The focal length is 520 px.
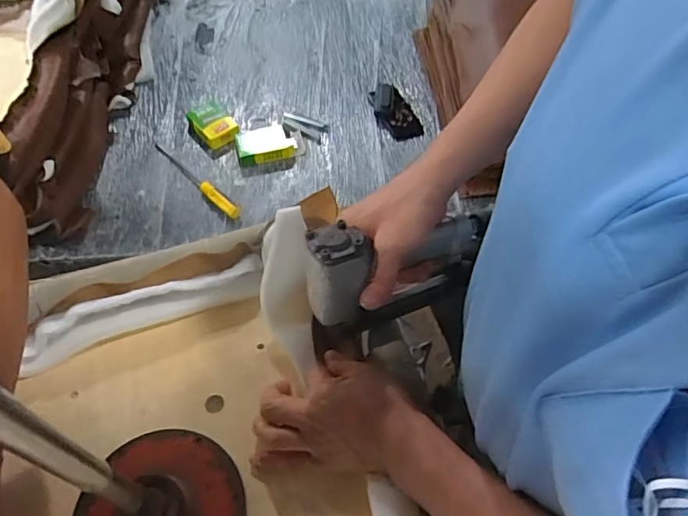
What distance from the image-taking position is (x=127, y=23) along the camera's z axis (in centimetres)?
131.6

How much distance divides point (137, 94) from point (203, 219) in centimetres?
44.2

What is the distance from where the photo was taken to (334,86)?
131.5cm

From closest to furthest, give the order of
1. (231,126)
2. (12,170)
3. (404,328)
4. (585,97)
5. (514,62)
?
(585,97) < (514,62) < (404,328) < (12,170) < (231,126)

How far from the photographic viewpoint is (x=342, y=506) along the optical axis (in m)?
0.467

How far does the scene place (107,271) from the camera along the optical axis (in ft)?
1.894

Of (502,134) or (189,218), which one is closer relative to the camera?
(502,134)

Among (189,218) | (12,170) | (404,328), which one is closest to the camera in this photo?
(404,328)

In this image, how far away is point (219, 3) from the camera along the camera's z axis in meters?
1.480

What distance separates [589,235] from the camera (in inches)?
9.69

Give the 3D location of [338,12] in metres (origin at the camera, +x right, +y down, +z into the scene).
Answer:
(-0.017, -0.705, 1.501)

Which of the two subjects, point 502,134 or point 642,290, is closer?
point 642,290

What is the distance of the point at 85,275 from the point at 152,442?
20.2 centimetres

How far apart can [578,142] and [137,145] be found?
44.44 inches

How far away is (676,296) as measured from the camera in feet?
0.686

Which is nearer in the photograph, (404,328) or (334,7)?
(404,328)

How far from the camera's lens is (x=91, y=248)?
1042 mm

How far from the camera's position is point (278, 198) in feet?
3.684

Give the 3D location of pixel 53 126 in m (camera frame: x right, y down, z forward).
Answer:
(-0.548, -0.249, 0.988)

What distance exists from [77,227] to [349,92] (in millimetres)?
698

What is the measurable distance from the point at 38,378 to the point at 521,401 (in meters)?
0.477

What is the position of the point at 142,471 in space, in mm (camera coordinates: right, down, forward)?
(-182, 193, 473)

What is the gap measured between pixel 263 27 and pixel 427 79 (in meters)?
0.478
